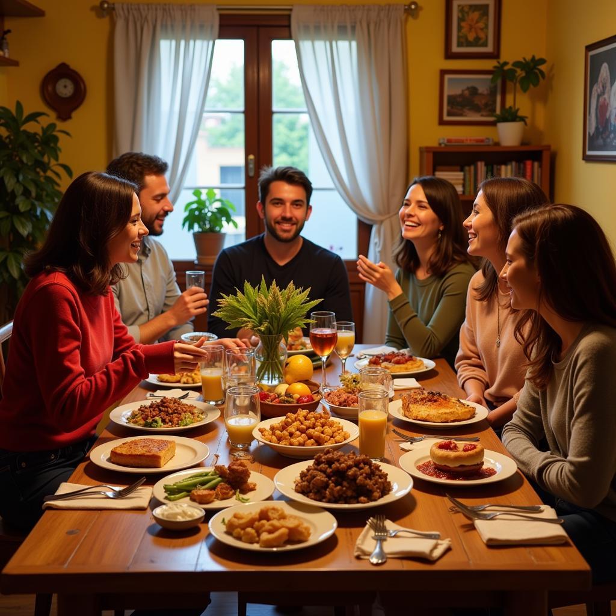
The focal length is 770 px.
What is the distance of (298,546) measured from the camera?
130 cm

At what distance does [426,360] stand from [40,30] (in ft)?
12.1

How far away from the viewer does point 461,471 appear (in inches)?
64.7

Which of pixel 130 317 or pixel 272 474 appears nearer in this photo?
pixel 272 474

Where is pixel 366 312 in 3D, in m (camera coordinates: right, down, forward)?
(0.39, 0.03, 5.13)

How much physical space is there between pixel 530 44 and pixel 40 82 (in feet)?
10.5

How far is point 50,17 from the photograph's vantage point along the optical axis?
4957 millimetres

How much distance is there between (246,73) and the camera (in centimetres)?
510

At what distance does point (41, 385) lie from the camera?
6.32 feet

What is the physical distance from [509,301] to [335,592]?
1.19 meters

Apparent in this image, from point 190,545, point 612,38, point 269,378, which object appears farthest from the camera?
point 612,38

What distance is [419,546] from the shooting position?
4.32ft

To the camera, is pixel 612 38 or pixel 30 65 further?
pixel 30 65

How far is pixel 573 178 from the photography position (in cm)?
457

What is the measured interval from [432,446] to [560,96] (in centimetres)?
373

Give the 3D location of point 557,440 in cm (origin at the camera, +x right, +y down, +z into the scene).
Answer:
(59, 31, 184)

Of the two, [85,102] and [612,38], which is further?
[85,102]

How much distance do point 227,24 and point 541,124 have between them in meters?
2.17

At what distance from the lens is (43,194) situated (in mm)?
4480

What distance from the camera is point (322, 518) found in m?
1.41

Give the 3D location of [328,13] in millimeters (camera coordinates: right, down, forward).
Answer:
(129, -1879, 4926)

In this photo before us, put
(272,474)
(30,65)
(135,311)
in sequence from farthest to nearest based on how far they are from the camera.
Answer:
(30,65) > (135,311) > (272,474)

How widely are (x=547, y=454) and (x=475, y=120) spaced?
146 inches
